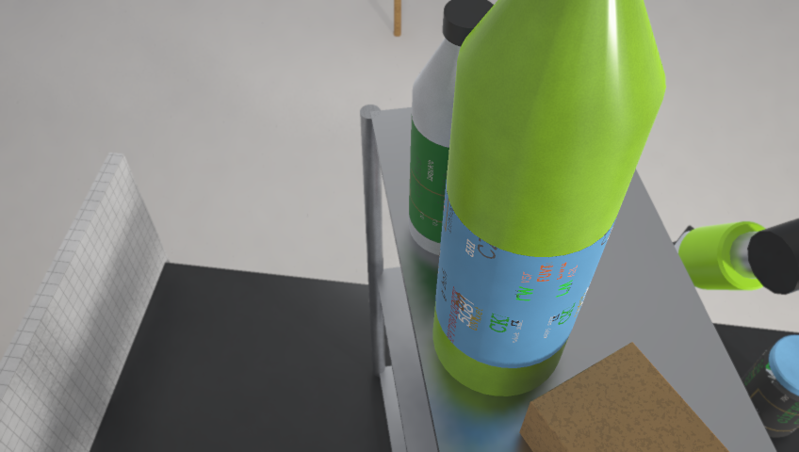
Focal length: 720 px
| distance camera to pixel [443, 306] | 428 mm |
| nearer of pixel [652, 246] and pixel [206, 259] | pixel [652, 246] |
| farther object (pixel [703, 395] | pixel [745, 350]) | pixel [745, 350] |
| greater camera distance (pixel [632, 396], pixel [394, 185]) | pixel [394, 185] |
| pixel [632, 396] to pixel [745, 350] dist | 735 mm |
